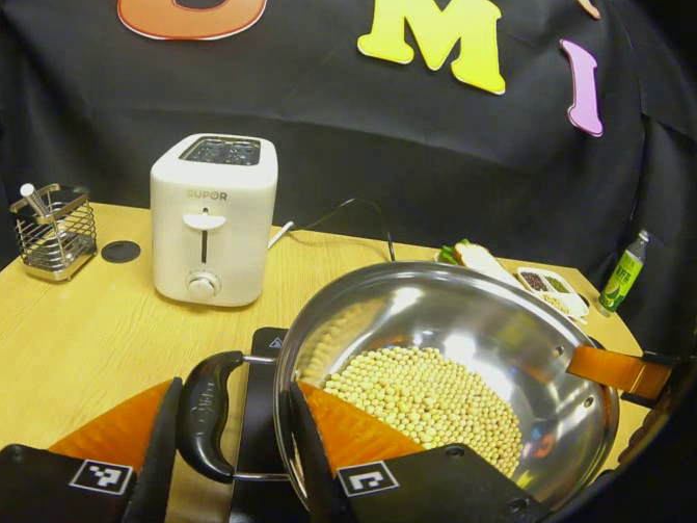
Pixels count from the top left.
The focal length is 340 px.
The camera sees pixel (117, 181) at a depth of 45.4 centimetres.
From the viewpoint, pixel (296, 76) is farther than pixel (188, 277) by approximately 20.8 centimetres.
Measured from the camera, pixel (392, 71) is 53.1 centimetres away.
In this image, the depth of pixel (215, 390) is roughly 12.5 centimetres.
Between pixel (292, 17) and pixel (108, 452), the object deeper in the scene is pixel (292, 17).
